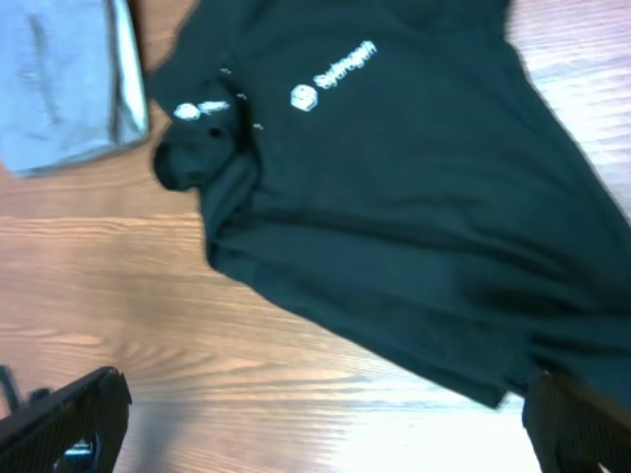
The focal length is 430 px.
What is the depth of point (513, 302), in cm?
35.8
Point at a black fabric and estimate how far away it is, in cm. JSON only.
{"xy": [413, 216], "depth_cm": 39.3}
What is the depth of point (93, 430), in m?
0.082
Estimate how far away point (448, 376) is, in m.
0.382
